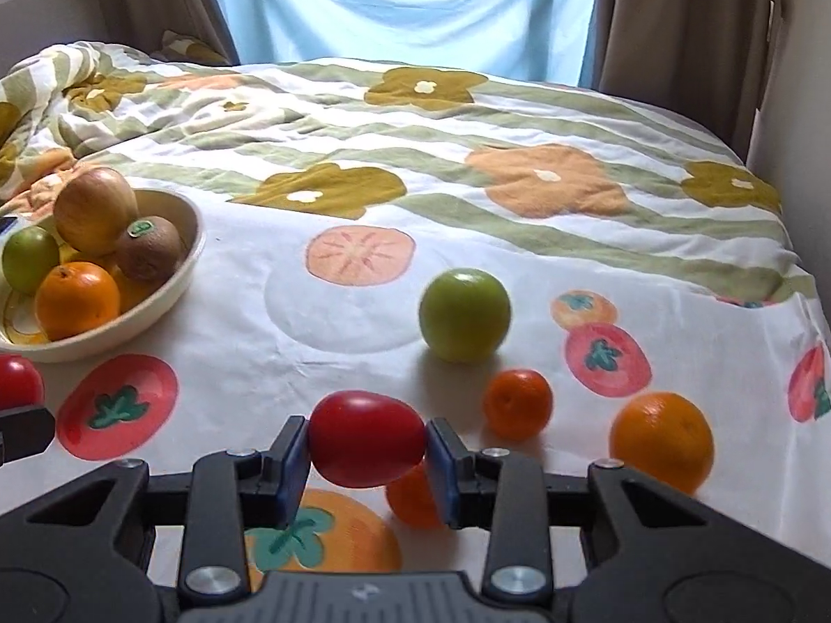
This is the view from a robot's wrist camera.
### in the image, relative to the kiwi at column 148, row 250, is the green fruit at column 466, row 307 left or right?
right

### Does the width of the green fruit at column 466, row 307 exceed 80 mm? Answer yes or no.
No.

